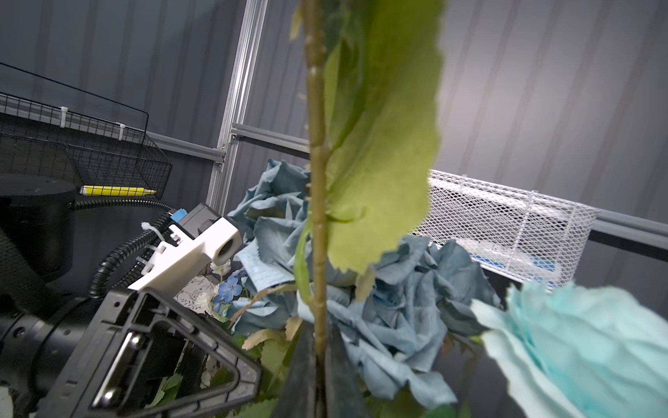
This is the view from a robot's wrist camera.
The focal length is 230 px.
**Say whether the spot at (254, 255) is located less than 30 centimetres from the camera that shot this. (yes/no)**
Yes

**Taking depth into account, what's the distance between the spot at (231, 345) and the spot at (598, 378)?**
14.3 centimetres

**Need depth of the spot at (539, 74) from the camera.**
36.7 centimetres

**Along the viewing direction, how far away is the spot at (578, 22)?**
34.5 centimetres

**Estimate how far the spot at (578, 22) lies from the spot at (277, 256) in the physical scene.**
53.4 centimetres

